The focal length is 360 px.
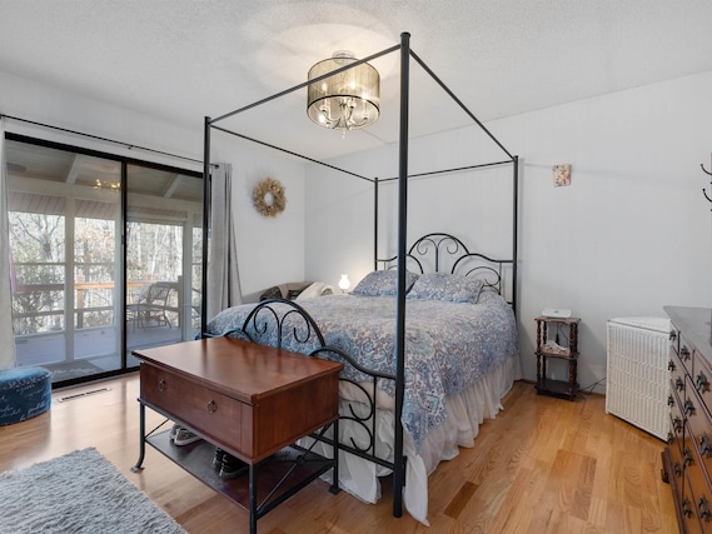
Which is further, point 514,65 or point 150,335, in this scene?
point 150,335

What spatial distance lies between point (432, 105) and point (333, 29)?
1377mm

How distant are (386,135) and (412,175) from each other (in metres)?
0.54

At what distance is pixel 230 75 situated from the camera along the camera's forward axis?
9.12 feet

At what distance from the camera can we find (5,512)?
1590 millimetres

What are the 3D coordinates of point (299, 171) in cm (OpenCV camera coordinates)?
(-80, -136, 520)

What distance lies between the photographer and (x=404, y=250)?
1.64 meters

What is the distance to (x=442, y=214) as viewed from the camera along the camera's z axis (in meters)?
3.88

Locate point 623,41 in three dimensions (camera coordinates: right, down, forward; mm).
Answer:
(1684, -1415, 2258)

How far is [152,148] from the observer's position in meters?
3.64

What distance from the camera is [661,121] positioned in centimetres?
275

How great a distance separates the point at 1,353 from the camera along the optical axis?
275 cm

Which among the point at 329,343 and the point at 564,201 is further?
the point at 564,201

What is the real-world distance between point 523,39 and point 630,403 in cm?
249

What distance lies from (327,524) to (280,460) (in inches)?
14.2

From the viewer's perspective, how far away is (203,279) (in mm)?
2492

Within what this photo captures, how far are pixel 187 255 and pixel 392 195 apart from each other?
7.95 feet

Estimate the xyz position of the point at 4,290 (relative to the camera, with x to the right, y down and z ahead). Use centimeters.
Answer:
(-263, 18, 277)

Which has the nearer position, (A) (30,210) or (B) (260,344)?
(B) (260,344)

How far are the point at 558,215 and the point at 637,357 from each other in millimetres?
1321

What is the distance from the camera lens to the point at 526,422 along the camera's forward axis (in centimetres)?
251

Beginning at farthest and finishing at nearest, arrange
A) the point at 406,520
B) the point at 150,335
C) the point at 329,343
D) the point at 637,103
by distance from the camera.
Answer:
the point at 150,335
the point at 637,103
the point at 329,343
the point at 406,520

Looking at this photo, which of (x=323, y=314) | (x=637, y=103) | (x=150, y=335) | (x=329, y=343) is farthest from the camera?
(x=150, y=335)
